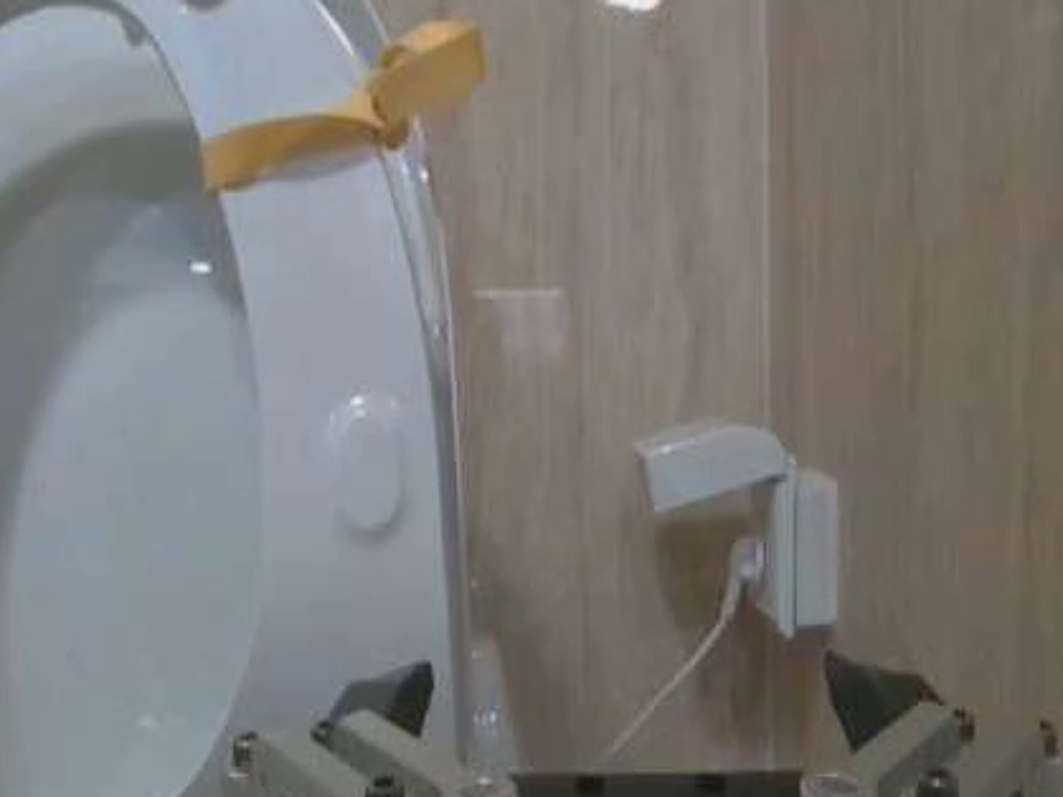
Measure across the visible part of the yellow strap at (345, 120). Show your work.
Real size ≈ 13.1 cm
Opposite edges: (217, 189), (480, 48)
Size in pixels = √((480 − 217)² + (189 − 48)²) = 298 px
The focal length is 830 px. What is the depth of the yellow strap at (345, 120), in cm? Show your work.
Distance from the camera = focal length × real size / size in pixels = 830 × 13.1 / 298 = 36.5 cm
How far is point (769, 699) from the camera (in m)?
0.764
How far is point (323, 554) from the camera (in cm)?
34.4
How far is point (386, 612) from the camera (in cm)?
33.7
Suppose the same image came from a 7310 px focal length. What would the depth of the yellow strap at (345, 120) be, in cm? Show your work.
Distance from the camera = focal length × real size / size in pixels = 7310 × 13.1 / 298 = 321.3 cm
